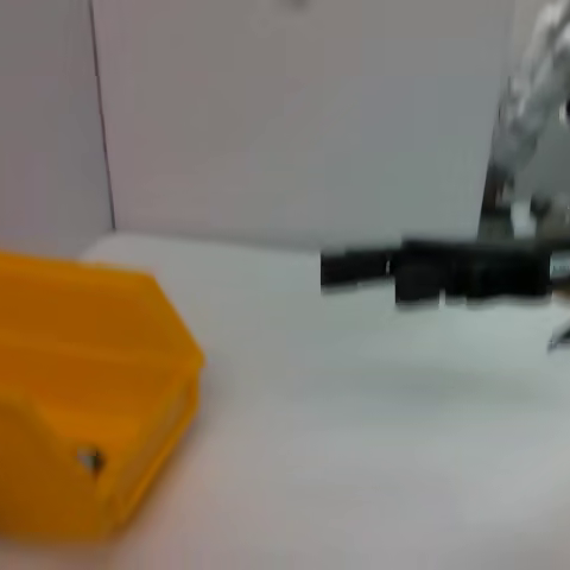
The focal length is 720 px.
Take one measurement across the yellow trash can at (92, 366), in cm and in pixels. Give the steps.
Real span ~ 16.7 cm
Endpoints: (92, 265), (92, 540)
Span in pixels = 540 - 265 = 275 px
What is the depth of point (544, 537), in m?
0.439
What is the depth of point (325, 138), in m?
0.743
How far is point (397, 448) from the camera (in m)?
0.503
